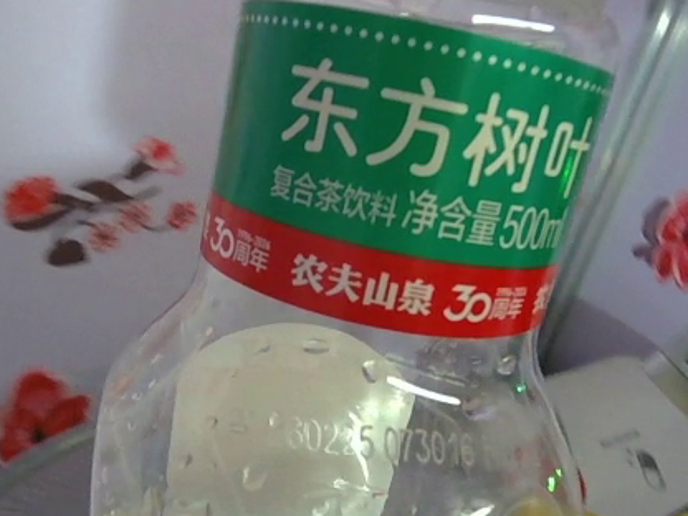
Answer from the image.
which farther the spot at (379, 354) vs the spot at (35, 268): spot at (35, 268)
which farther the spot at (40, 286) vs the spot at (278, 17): spot at (40, 286)
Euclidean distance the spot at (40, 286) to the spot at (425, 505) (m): 0.387
